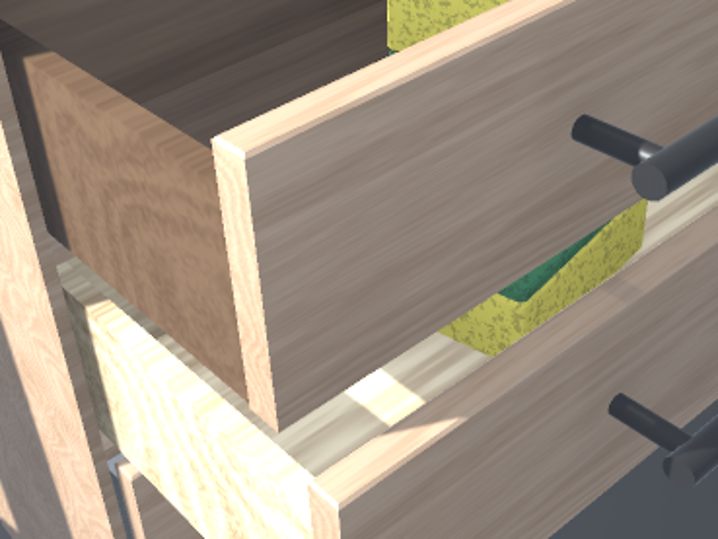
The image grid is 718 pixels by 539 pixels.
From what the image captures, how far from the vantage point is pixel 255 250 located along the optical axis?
241mm

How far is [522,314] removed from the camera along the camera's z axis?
0.40 metres

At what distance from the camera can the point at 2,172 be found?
1.086 feet

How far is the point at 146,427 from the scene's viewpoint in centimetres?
36.4

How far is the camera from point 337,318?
272 mm
